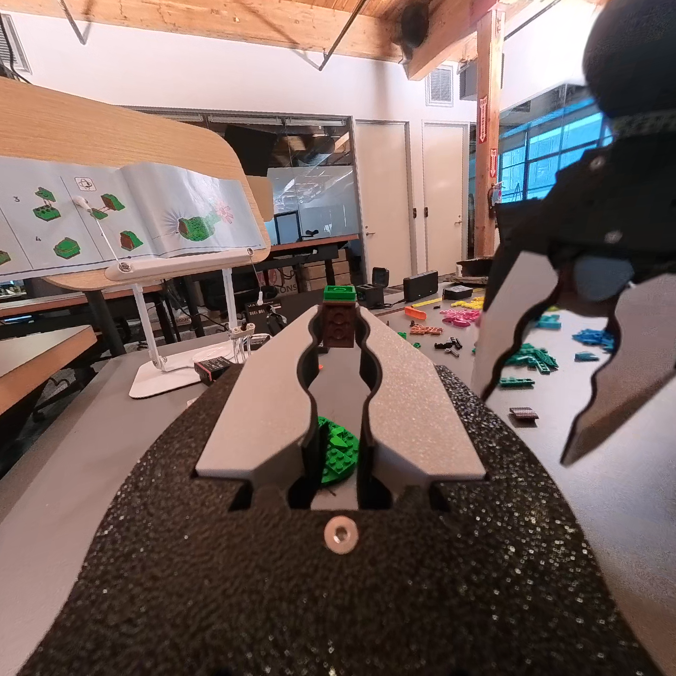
Query: Please tell me the depth of the green plate at pixel (339, 293) as seen from the camera. Measure in mm.
Result: 139 mm.
Query: Please tell me the depth of the dark brown brick at pixel (338, 327) as seen from the camera. Measure in mm.
Result: 141 mm.
Query: Please tell me the depth of the instruction booklet at pixel (120, 212) as seen from the camera. Measure in mm.
Result: 360 mm.
Query: Please tell me the depth of point (518, 231) as seen from the camera. Measure in mm.
Result: 170 mm.
Query: Please tell me the depth of point (654, 570) as seen from the camera. Measure in mm.
Result: 132 mm.
